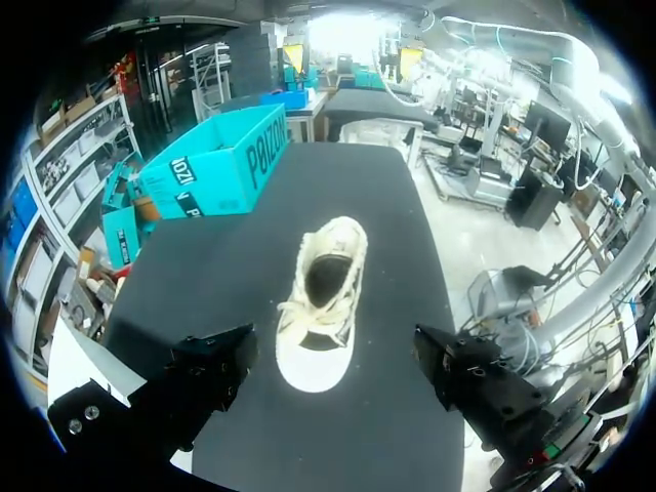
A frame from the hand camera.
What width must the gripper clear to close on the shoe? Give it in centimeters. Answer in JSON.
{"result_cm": 7.7}

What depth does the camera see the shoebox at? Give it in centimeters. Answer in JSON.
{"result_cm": 34.0}

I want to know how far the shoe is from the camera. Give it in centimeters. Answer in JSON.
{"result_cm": 23.3}

